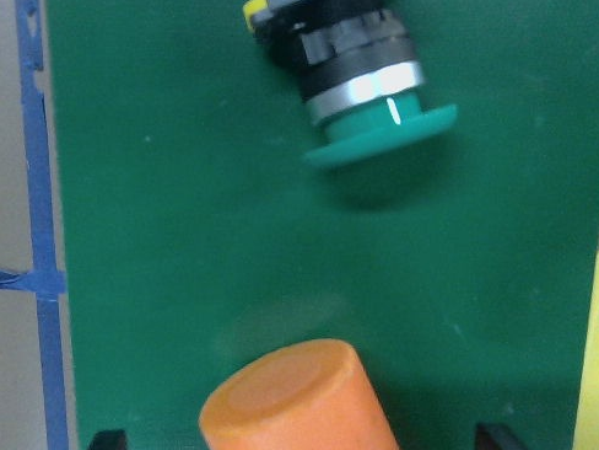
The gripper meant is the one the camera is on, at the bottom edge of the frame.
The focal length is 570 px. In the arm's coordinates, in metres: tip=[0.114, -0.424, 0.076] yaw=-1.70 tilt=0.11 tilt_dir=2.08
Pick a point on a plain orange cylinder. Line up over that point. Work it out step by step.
Plain orange cylinder: pixel (309, 430)
Where the gripper would land: (298, 443)
Offset right in the picture ≈ 0.004 m
Offset up in the picture ≈ 0.019 m
Picture right, in the arm's axes = (cos(yaw), sin(yaw)) = (cos(-1.70), sin(-1.70)) = (-0.129, -0.992)
Picture up, in the arm's axes = (-sin(yaw), cos(yaw)) = (0.992, -0.129)
Move = offset right × picture right + offset up × picture up = 0.004 × (-0.129, -0.992) + 0.019 × (0.992, -0.129) = (0.018, -0.006) m
Target = tip + move = (0.114, -0.424) + (0.018, -0.006) = (0.132, -0.430) m
Distance to move = √(0.018² + (-0.006)²) = 0.019 m
Lined up before moving (within 0.02 m)? 0.019 < 0.02, so yes
